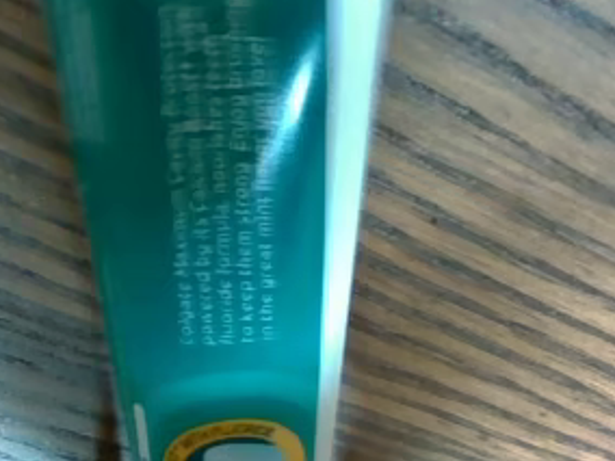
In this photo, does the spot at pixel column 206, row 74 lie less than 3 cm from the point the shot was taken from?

no

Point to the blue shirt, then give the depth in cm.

not in frame

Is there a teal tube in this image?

yes

